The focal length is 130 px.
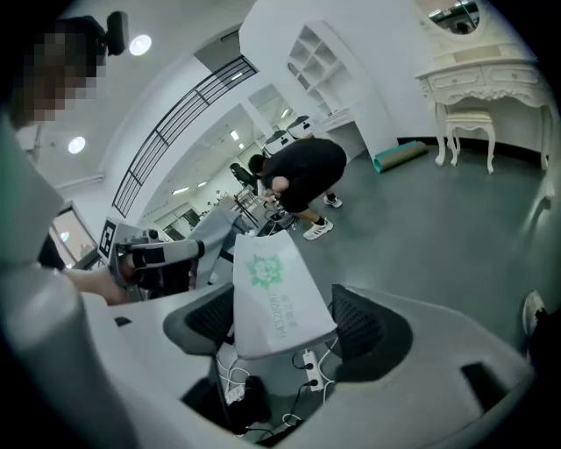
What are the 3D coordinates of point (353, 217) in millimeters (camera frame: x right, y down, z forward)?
(593, -26, 1039)

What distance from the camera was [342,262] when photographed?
32.29 inches

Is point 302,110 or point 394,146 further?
point 302,110

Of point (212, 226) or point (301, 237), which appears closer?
point (212, 226)

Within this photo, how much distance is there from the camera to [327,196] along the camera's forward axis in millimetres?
1321

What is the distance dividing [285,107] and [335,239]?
22.300 feet

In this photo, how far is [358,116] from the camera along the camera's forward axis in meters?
1.06

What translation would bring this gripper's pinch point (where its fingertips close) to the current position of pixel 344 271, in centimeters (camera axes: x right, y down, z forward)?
(39.3, 27.3, 66.0)

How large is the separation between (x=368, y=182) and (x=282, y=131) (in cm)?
186.9

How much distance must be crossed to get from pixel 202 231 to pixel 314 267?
0.79 m

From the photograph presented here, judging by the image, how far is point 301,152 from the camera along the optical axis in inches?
30.74

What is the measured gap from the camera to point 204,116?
2474mm

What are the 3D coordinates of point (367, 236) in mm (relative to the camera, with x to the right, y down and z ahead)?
(585, 112, 824)

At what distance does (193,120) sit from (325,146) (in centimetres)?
364.3

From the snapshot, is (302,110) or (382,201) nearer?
(382,201)

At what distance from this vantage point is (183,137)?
255.9 cm

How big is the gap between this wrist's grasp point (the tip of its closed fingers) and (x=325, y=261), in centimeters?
90.6

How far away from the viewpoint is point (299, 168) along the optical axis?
0.81 m

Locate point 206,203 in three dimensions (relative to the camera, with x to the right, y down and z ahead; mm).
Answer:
(-3679, -779, 5811)

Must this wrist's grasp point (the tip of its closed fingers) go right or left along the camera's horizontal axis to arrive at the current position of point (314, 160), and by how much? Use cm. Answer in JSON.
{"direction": "right", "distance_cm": 19.8}

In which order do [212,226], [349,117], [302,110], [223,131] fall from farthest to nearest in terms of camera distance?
[223,131], [302,110], [349,117], [212,226]

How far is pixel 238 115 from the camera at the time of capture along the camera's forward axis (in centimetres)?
314.0

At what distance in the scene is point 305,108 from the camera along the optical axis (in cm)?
223.6

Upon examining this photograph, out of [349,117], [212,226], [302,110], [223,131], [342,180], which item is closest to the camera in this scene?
[212,226]

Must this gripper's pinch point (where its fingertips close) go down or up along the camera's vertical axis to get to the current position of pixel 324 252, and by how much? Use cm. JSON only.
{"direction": "down", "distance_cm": 19.6}

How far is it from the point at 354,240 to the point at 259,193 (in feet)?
4.88

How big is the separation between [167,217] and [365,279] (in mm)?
6760
